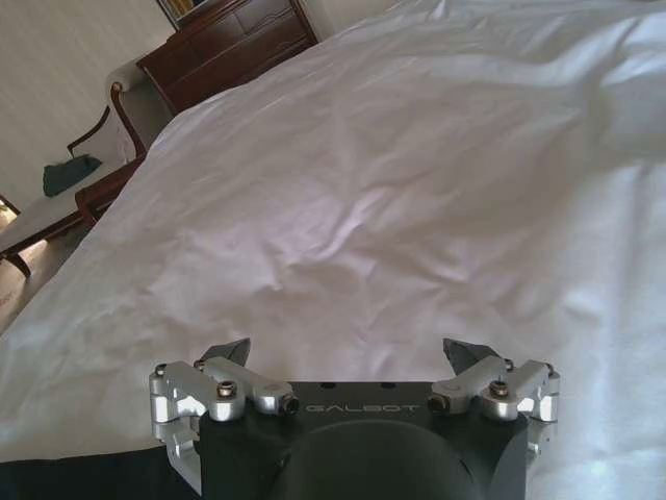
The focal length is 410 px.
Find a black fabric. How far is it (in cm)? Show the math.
Pixel: (60, 176)
Edge pixels: (42, 185), (92, 157)
Size in pixels = √((92 - 42)² + (185 - 157)²) = 57 px
Actual size ≈ 46.7 cm
Distance = focal length × actual size / size in pixels = 410 × 46.7 / 57 = 335.9 cm
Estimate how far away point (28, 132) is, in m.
3.427
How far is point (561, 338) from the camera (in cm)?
22.6
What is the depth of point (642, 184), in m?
0.276
